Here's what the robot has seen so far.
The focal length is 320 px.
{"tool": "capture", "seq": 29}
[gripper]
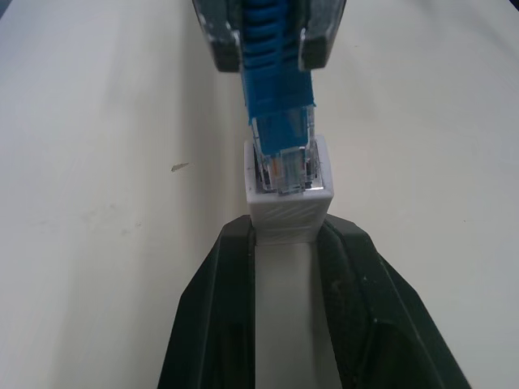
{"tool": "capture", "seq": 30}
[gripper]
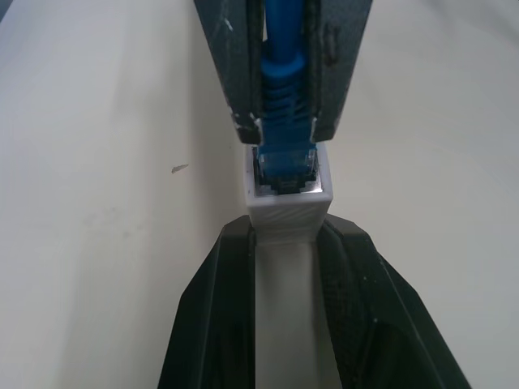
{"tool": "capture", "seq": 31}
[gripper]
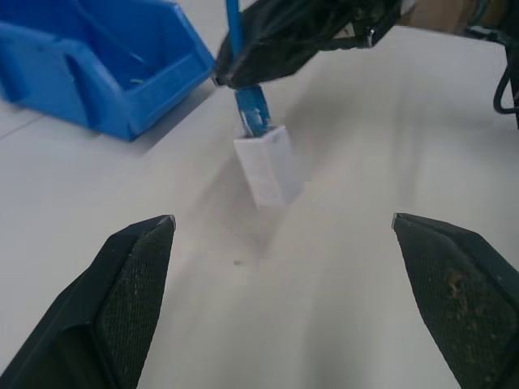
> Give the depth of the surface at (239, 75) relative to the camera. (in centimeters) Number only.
13.1
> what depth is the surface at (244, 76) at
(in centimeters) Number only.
13.3
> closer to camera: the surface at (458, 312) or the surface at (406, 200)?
surface at (458, 312)
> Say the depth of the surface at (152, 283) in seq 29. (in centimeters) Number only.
10.1
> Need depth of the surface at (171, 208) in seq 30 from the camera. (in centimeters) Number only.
11.4
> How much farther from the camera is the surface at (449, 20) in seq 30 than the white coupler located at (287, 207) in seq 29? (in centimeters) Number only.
8.1
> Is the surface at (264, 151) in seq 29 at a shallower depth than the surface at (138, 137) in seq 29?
yes
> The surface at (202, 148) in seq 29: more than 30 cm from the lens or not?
no
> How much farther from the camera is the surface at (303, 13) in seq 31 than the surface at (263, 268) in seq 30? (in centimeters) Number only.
3.0
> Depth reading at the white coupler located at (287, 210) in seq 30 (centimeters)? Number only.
7.8
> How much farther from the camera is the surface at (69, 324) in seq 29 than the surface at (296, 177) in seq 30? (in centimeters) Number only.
2.1
